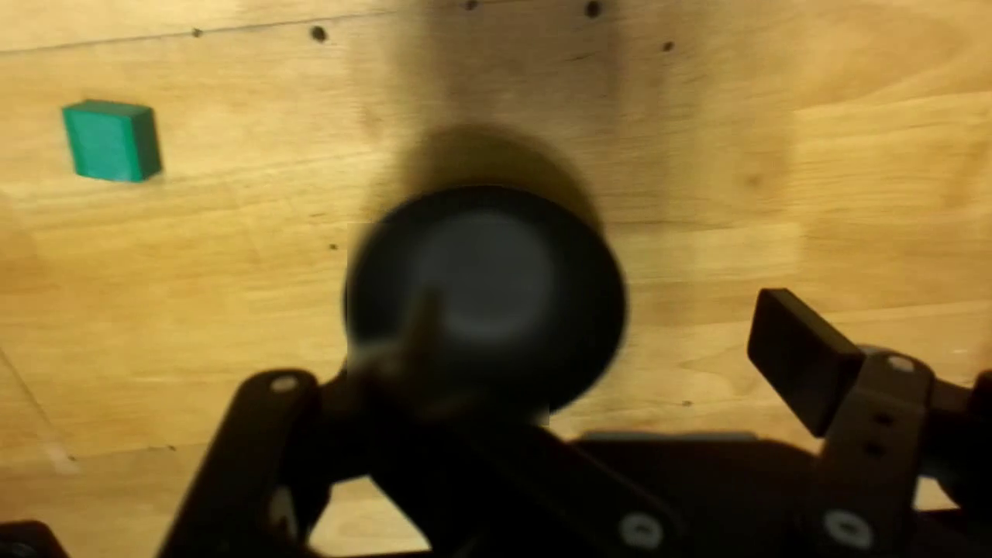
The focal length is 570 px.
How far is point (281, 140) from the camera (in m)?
0.348
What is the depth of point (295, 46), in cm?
32.4
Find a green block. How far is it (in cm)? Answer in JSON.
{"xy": [111, 143], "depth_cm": 33.0}
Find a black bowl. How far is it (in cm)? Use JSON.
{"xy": [487, 267], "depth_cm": 36.2}
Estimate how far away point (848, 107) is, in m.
0.334
